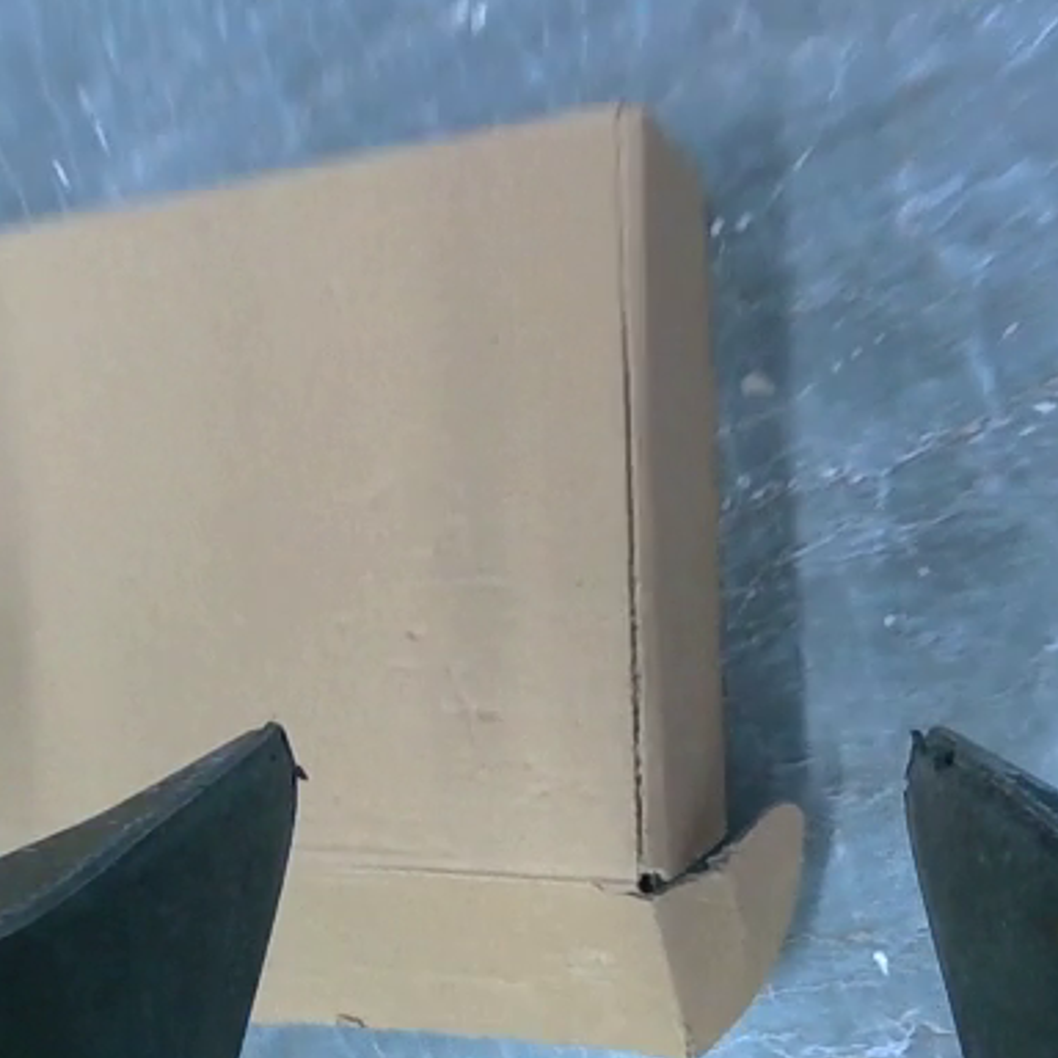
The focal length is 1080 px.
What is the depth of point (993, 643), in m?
0.28
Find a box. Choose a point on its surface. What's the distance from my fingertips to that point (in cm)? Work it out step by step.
Where the fingertips would meet: pixel (595, 756), depth ≈ 14.9 cm
Box: pixel (282, 497), depth ≈ 27.8 cm
Forward = object depth - fingertip depth = 27.8 - 14.9 = 12.9 cm
Right of the fingertips ≈ -8.3 cm
Down from the fingertips ≈ -5.2 cm
Total distance = sqrt(forward^2 + right^2 + down^2) = sqrt(12.9^2 + (-8.3)^2 + (-5.2)^2) = 16.2 cm
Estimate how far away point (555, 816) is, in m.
0.25
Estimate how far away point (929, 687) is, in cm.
28.5
